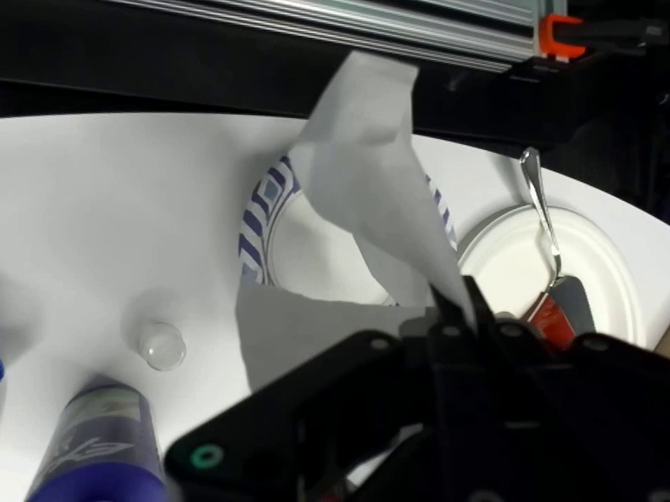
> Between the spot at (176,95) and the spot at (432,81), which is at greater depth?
spot at (432,81)
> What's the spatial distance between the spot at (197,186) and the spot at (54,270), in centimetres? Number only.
9.3
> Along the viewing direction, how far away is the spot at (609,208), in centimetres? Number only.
45.3
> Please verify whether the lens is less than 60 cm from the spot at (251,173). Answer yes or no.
Yes.
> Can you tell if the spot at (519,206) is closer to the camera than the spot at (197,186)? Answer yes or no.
No.
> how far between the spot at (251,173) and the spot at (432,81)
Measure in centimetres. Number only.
15.9
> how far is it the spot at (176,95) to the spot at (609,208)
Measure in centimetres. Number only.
37.4
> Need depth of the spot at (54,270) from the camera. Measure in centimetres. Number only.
29.7
